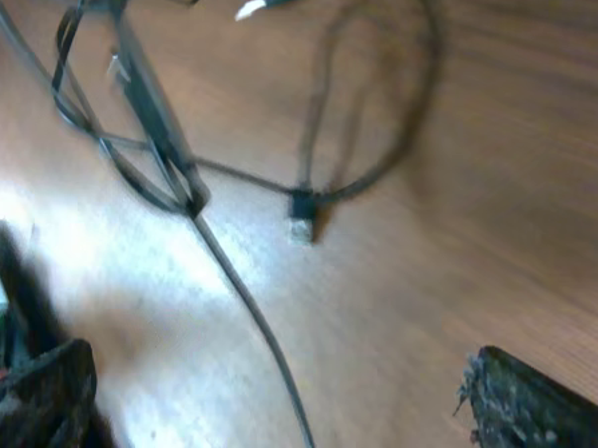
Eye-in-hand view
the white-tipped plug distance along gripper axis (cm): 24.9
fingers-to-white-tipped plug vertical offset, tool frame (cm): up: 7.3
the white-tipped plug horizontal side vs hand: left
